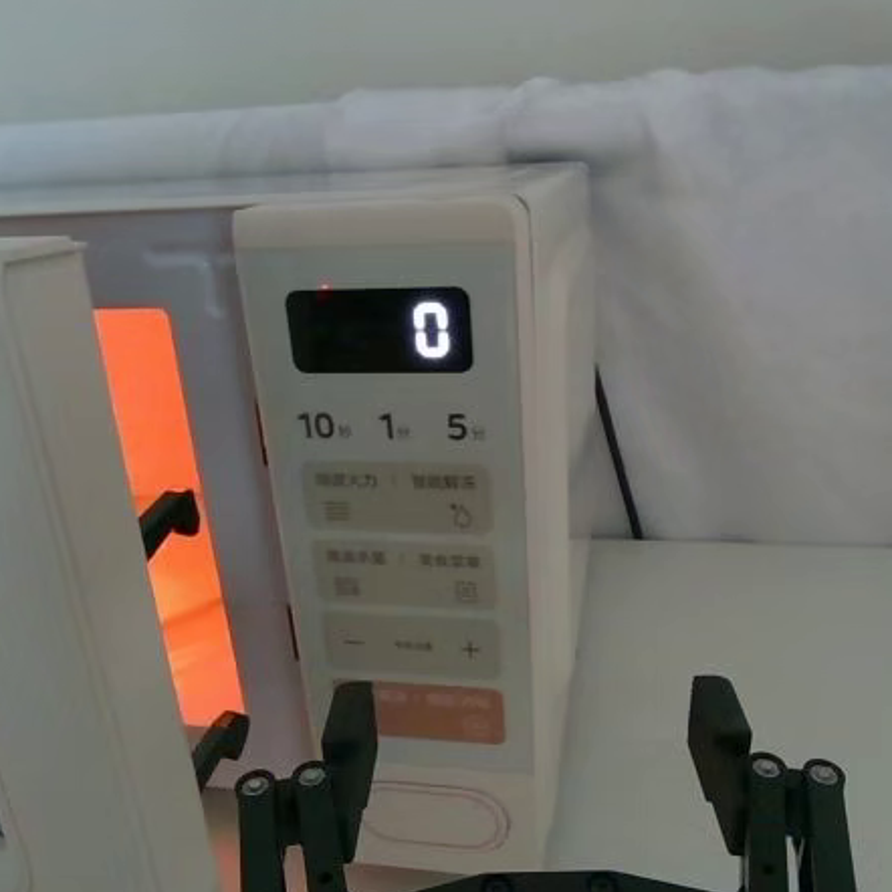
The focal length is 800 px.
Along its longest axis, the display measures 5.2 cm.
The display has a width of 2.3 cm.
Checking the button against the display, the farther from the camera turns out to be the button.
